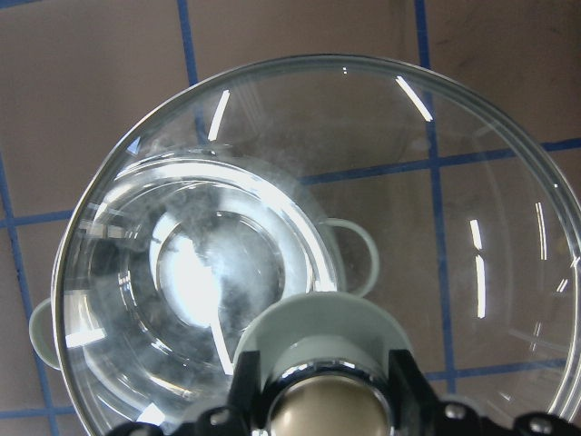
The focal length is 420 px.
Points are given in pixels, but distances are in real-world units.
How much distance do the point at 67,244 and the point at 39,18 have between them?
0.373m

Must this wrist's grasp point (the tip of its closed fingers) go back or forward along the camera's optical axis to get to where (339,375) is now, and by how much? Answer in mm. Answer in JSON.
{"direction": "back", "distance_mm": 26}

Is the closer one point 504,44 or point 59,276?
point 59,276

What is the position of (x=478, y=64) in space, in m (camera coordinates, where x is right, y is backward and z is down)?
(0.182, -0.418, -0.150)

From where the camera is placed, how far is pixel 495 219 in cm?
39.1

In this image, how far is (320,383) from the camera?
13.2cm

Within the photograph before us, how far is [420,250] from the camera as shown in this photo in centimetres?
44.6

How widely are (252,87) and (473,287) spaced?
13.33 inches

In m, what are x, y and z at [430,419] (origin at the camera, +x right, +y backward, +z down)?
(0.036, -0.111, 0.054)

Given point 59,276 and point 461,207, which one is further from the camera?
point 461,207

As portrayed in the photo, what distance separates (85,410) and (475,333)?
0.384m

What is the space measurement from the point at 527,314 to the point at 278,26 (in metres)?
0.373

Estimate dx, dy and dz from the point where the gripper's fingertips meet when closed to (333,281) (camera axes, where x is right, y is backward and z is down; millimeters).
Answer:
(15, -128, -15)

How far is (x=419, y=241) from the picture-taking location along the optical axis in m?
0.445

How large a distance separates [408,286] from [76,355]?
0.337 metres

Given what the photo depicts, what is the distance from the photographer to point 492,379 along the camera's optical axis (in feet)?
1.468

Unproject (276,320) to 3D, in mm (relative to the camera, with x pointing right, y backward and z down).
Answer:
(-7, -160, 40)

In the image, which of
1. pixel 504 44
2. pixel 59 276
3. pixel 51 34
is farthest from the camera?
pixel 51 34

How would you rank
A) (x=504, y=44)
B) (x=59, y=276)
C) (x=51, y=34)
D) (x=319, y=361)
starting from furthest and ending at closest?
1. (x=51, y=34)
2. (x=504, y=44)
3. (x=59, y=276)
4. (x=319, y=361)

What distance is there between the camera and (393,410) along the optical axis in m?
0.137

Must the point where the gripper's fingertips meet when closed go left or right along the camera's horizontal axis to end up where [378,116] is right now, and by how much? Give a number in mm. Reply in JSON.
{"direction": "right", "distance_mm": 60}

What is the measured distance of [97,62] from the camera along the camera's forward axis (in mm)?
442

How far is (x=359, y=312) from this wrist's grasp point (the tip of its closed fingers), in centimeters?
2.7

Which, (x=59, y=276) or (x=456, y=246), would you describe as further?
(x=456, y=246)

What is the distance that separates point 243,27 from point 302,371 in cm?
38.4

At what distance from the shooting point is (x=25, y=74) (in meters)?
0.449

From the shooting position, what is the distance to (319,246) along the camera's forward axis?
286 millimetres
